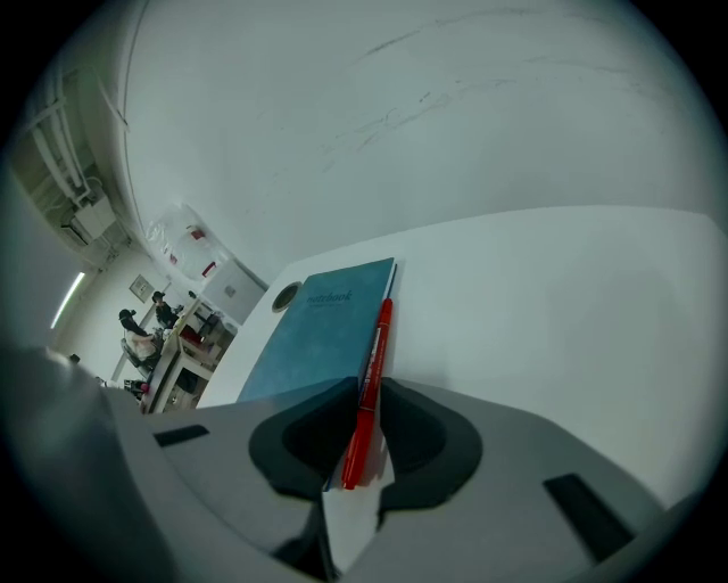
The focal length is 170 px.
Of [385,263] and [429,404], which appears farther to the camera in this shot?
[385,263]

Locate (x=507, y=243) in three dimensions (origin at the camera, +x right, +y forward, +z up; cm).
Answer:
(14.2, 13.8, 4.9)

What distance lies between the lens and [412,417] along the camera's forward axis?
0.230 feet

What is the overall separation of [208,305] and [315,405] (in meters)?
1.302

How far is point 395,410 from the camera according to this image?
0.085 meters

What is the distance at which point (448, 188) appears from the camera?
32.4 cm

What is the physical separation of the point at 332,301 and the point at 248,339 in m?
0.188

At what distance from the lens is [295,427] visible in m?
0.048

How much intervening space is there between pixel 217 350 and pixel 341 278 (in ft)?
11.061

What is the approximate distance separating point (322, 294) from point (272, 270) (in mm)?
795

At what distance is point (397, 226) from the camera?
440 mm

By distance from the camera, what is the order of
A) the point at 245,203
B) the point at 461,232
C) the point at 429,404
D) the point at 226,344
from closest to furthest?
the point at 429,404 < the point at 461,232 < the point at 245,203 < the point at 226,344

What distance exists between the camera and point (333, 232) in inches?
21.05

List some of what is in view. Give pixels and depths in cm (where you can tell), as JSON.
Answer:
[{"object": "red pen", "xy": [373, 353], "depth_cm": 12.4}, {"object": "teal notebook", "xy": [325, 323], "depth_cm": 16.8}, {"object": "white desk", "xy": [568, 297]}]

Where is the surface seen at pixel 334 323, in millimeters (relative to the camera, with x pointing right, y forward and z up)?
(-29, 161, -30)

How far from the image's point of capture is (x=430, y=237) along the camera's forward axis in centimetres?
20.1

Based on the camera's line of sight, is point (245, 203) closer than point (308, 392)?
No

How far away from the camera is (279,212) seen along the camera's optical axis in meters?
0.544
